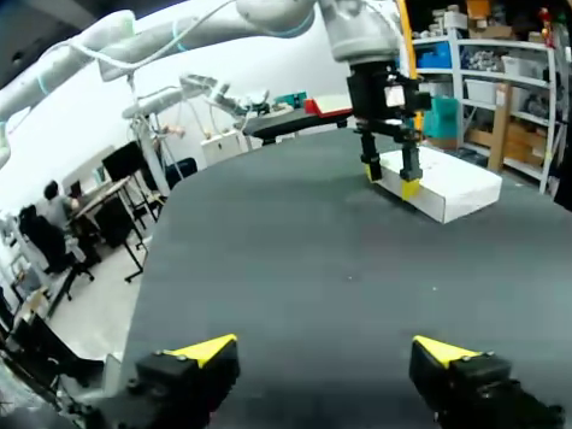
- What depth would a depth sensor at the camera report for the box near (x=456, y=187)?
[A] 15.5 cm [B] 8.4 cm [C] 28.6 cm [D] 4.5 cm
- [C] 28.6 cm
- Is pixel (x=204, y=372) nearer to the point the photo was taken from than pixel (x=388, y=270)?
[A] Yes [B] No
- [A] Yes
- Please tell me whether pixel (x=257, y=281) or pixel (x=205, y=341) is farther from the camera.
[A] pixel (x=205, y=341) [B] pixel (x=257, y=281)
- [B] pixel (x=257, y=281)
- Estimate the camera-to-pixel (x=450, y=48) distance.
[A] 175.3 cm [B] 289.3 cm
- [A] 175.3 cm
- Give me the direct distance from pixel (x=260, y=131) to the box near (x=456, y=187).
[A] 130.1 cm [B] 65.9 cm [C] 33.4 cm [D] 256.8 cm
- [A] 130.1 cm
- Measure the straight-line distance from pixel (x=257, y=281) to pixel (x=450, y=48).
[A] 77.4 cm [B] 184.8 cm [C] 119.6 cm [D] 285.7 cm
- [D] 285.7 cm
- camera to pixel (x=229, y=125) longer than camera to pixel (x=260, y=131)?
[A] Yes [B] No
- [A] Yes
